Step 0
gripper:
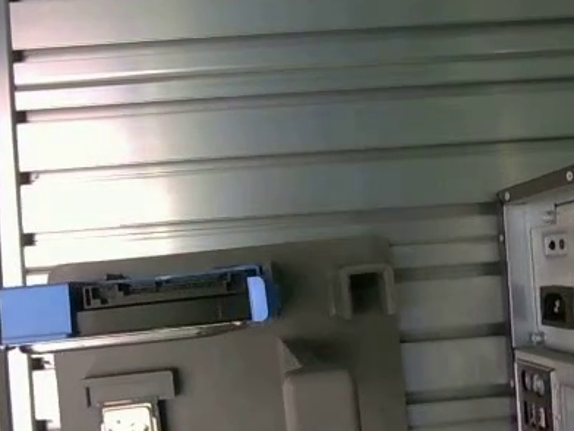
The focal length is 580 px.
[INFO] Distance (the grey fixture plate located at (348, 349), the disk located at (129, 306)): 0.19 meters
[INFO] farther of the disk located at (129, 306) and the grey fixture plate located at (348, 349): the grey fixture plate
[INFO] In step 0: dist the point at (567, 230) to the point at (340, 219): 0.13 meters
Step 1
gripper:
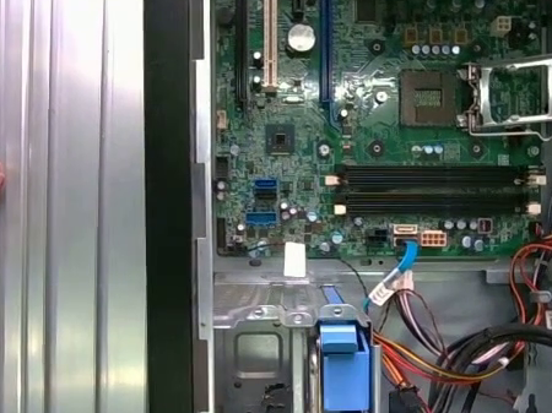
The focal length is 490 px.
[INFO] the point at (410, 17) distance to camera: 0.37 meters
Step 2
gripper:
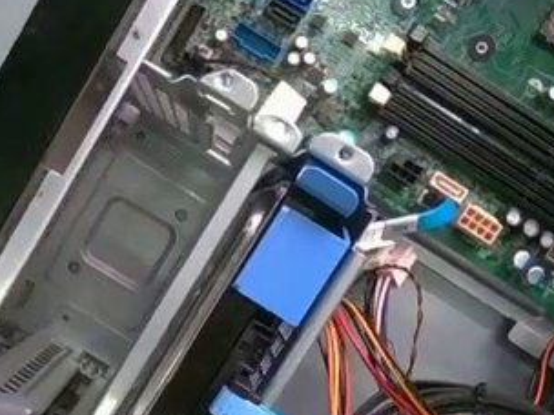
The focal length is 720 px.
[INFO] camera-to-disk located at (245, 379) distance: 0.20 meters
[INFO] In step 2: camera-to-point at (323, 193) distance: 0.19 meters
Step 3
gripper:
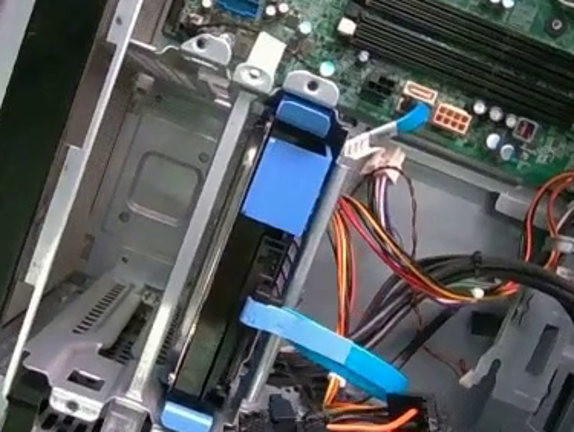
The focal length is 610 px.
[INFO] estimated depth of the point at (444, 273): 0.31 meters
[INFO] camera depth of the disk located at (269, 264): 0.21 meters
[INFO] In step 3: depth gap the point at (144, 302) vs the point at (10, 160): 0.15 meters
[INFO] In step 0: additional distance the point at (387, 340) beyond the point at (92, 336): 0.16 meters
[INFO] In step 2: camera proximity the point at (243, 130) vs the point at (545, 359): the point at (243, 130)
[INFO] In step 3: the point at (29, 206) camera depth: 0.18 meters
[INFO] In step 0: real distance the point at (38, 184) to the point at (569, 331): 0.33 meters
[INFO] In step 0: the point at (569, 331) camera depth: 0.33 meters
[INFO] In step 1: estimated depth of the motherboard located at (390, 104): 0.37 meters
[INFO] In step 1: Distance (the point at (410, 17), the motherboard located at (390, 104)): 0.07 meters
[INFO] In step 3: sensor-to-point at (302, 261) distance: 0.21 meters
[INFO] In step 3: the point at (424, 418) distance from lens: 0.19 meters
